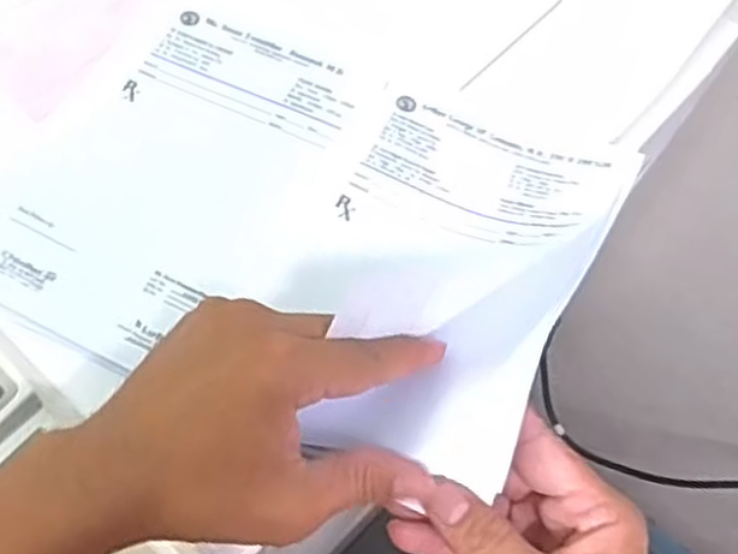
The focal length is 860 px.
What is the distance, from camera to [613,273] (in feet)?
3.02

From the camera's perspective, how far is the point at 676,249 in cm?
84.7

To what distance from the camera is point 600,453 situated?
1.17 metres

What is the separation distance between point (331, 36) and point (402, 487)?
27.3 cm

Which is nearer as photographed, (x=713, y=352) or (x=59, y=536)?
(x=59, y=536)

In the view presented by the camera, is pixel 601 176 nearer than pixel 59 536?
No

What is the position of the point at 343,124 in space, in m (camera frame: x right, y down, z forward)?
(-0.014, -0.082, 0.458)

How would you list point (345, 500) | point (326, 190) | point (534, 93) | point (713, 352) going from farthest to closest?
point (713, 352)
point (534, 93)
point (326, 190)
point (345, 500)

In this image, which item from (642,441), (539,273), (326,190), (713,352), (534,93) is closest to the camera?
(539,273)

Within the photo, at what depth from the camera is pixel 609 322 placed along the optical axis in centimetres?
98.6

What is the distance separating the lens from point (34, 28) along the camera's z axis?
475mm

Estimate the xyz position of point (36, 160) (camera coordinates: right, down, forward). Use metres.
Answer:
(-0.171, -0.060, 0.429)

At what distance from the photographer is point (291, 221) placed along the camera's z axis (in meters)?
0.43

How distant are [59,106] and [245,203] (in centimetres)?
11.9

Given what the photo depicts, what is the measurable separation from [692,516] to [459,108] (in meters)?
0.97

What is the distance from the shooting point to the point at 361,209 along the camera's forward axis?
43.5 centimetres

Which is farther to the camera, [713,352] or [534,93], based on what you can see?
[713,352]

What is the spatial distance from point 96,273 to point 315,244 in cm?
10.7

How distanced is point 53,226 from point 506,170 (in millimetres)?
233

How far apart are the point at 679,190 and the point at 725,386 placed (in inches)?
10.32

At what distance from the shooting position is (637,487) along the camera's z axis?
1.28 meters

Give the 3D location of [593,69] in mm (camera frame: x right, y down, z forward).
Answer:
(130, -121, 506)

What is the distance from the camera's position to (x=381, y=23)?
0.51 metres
